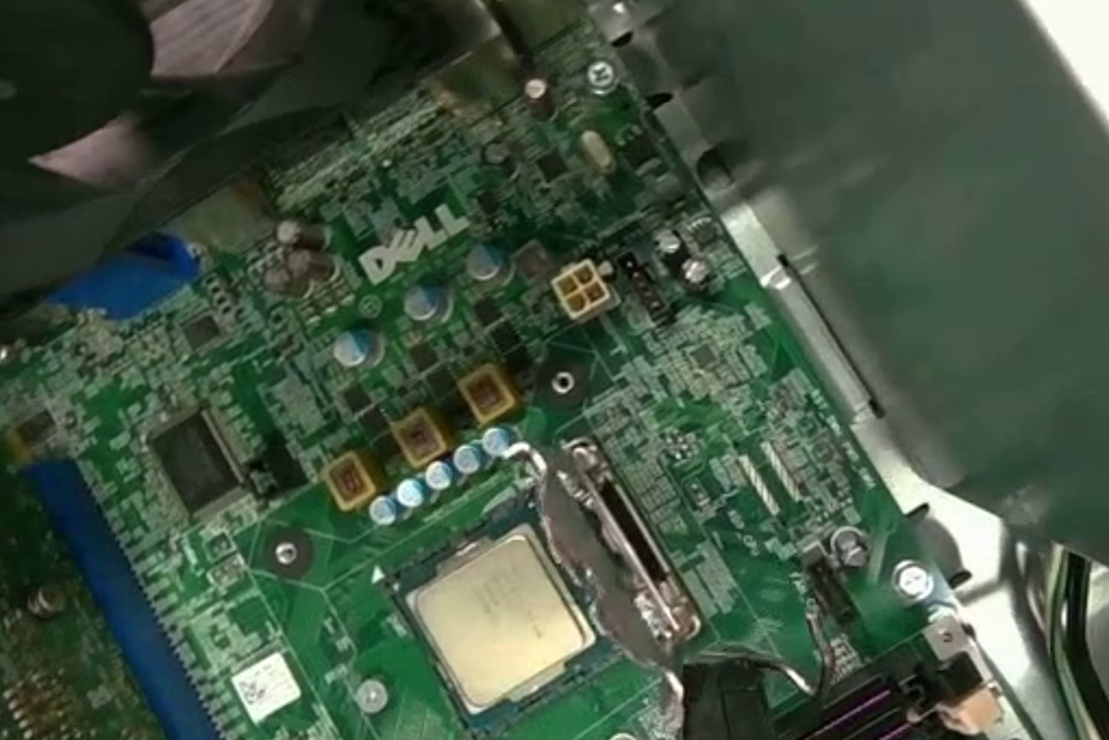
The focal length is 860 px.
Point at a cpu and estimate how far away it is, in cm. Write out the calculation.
Pixel: (499, 617)
Endpoints: (459, 556), (538, 682)
Size in the image = sqrt((538 - 459)^2 + (682 - 556)^2) = 149 px
Physical size ≈ 3.2 cm
Depth = focal length * physical size / size in the image = 860 * 3.2 / 149 = 18.5 cm
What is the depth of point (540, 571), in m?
0.185
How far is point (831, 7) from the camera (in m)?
0.082
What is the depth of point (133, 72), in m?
0.114
